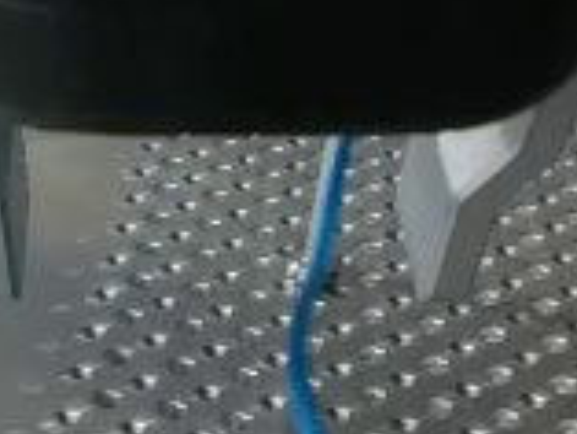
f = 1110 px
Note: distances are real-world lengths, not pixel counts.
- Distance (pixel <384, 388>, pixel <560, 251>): 11.2 centimetres
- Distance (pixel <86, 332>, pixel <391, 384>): 9.9 centimetres
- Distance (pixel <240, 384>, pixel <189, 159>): 13.2 centimetres
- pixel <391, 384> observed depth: 36.2 centimetres
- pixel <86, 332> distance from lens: 36.3 centimetres
